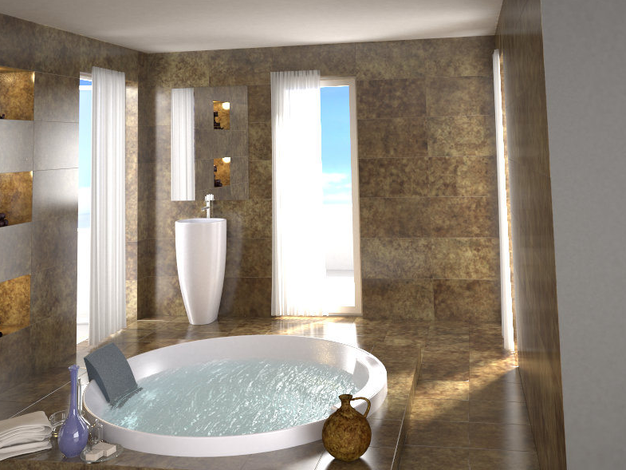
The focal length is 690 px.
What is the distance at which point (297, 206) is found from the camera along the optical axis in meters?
6.48

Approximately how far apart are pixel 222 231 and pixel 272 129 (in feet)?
3.35

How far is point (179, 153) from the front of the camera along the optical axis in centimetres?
667

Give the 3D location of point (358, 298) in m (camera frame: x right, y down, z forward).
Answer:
(0.42, 0.56, 6.58)

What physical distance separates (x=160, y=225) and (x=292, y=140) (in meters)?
1.53

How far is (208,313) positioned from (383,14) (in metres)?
3.14

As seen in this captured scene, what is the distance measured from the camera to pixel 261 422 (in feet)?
13.3

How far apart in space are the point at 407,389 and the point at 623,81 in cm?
256

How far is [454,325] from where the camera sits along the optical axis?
20.2 feet

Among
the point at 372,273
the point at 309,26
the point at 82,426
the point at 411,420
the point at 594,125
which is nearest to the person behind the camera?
the point at 594,125

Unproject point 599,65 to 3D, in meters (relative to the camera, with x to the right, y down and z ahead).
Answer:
(0.97, -0.56, 2.24)

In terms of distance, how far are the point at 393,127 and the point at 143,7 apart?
8.62ft

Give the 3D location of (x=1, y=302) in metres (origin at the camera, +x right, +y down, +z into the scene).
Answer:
(-2.20, 0.44, 5.20)

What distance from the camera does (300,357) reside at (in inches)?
202

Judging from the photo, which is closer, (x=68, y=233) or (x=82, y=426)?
(x=82, y=426)

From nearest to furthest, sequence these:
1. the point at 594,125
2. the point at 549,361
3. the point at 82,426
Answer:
the point at 594,125 < the point at 549,361 < the point at 82,426

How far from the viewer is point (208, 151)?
21.7 feet

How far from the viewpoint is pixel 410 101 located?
6.13 metres

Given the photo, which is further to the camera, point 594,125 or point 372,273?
point 372,273

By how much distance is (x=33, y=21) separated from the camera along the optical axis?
4865 millimetres

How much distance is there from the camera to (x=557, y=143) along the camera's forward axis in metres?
2.30

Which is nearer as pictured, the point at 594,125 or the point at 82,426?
the point at 594,125

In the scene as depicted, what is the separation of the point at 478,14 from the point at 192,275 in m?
3.33
